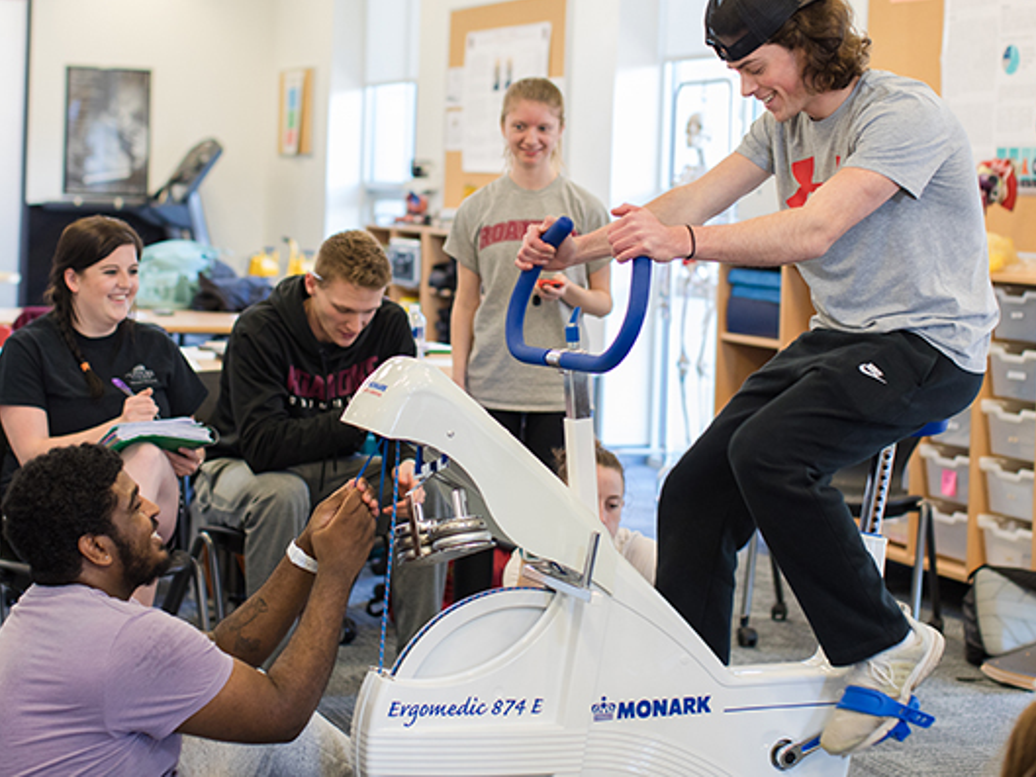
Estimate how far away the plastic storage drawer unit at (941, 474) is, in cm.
429.3
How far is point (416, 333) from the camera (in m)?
3.427
